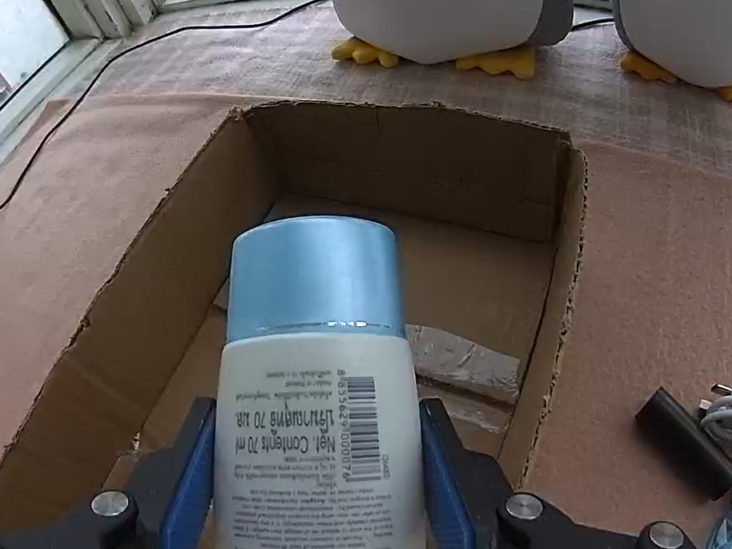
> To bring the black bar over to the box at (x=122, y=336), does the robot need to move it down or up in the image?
up
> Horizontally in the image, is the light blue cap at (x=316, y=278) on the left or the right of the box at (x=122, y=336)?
right
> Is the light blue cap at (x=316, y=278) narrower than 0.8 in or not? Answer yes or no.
no
